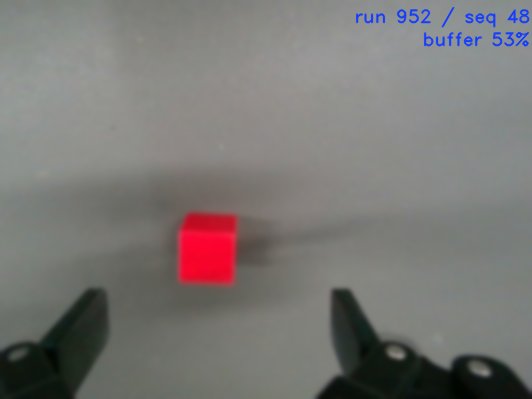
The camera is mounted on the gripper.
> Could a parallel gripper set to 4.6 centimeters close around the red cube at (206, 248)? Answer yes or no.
Yes.
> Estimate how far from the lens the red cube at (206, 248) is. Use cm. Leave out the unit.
23.6
